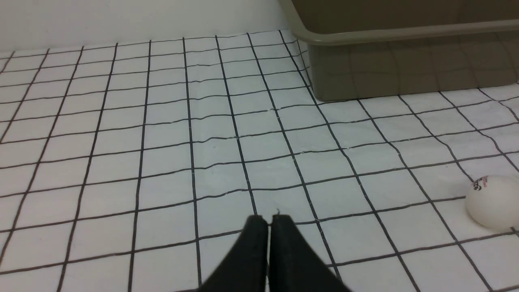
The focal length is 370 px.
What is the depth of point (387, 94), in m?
0.419
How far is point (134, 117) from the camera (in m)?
0.403
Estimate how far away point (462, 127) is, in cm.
38.0
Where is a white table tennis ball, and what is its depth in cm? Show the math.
Pixel: (492, 196)
Opposite edges: (492, 175), (492, 228)
Size in pixels = 228 − 175 = 53 px
Physical size ≈ 3.9 cm
Distance = focal length × physical size ÷ size in pixels = 370 × 3.9 ÷ 53 = 27.2 cm
